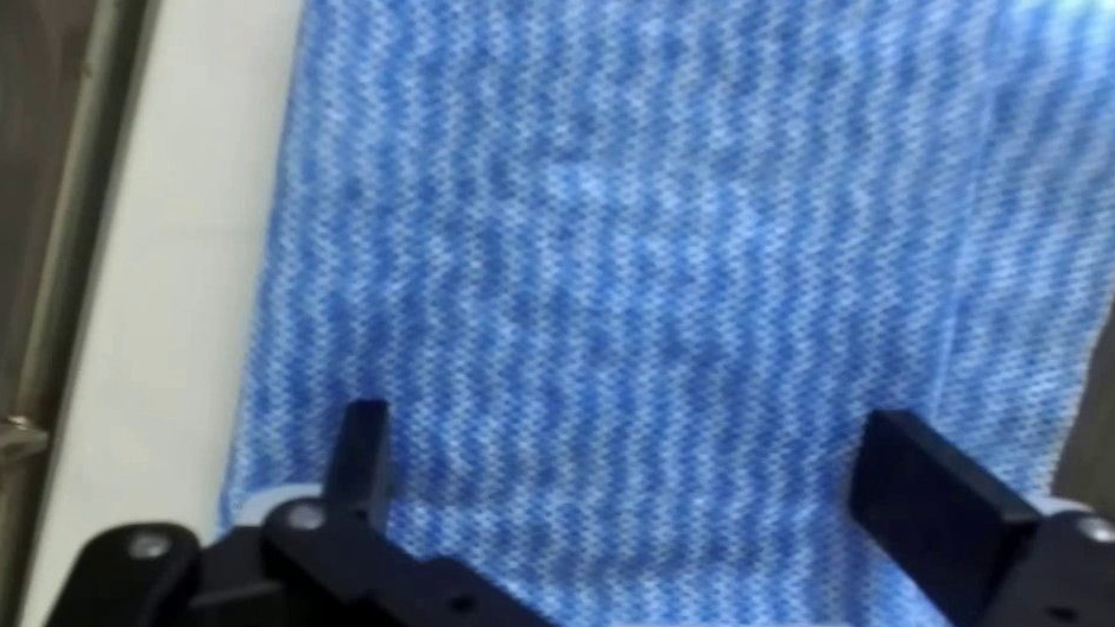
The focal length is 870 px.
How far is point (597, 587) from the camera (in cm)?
15.9
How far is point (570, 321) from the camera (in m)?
0.153
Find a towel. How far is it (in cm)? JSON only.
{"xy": [619, 198], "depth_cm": 15.1}
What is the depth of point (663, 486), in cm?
15.6
